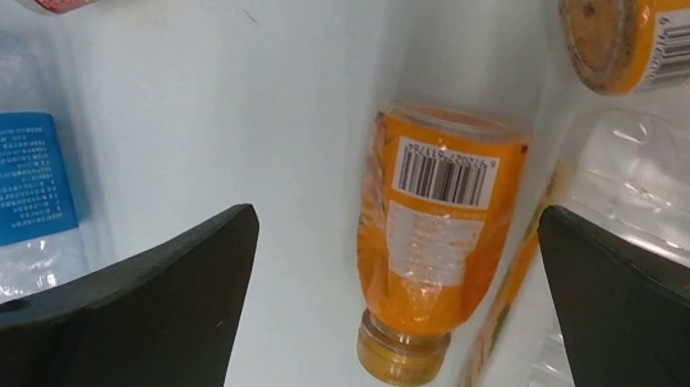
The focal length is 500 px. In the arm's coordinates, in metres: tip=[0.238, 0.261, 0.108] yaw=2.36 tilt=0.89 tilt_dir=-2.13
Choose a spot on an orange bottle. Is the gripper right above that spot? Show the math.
Orange bottle: pixel (444, 167)
Where the gripper would land: (420, 206)
Error right in the picture ≈ 0.009 m
Error up in the picture ≈ 0.014 m
Picture right, in the arm's axes = (cos(yaw), sin(yaw)) = (cos(2.36), sin(2.36)) = (-0.710, 0.704)
Picture up, in the arm's axes = (-sin(yaw), cos(yaw)) = (-0.704, -0.710)
Move = error right × picture right + error up × picture up = 0.009 × (-0.710, 0.704) + 0.014 × (-0.704, -0.710) = (-0.016, -0.004) m
Goal = tip + move = (0.238, 0.261) + (-0.016, -0.004) = (0.222, 0.257) m
Length of the move = √((-0.016)² + (-0.004)²) = 0.016 m
Lined up (within 0.02 m)? 0.016 < 0.02, so yes
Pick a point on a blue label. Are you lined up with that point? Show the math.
Blue label: pixel (30, 206)
Where the gripper would land: (420, 206)
Error right in the picture ≈ -0.201 m
Error up in the picture ≈ -0.006 m
Picture right, in the arm's axes = (cos(yaw), sin(yaw)) = (cos(2.36), sin(2.36)) = (-0.710, 0.704)
Picture up, in the arm's axes = (-sin(yaw), cos(yaw)) = (-0.704, -0.710)
Move = error right × picture right + error up × picture up = -0.201 × (-0.710, 0.704) + (-0.006) × (-0.704, -0.710) = (0.147, -0.137) m
Goal = tip + move = (0.238, 0.261) + (0.147, -0.137) = (0.385, 0.124) m
Length of the move = √(0.147² + (-0.137)²) = 0.201 m
Lined up (within 0.02 m)? 0.201 ≥ 0.02, so no
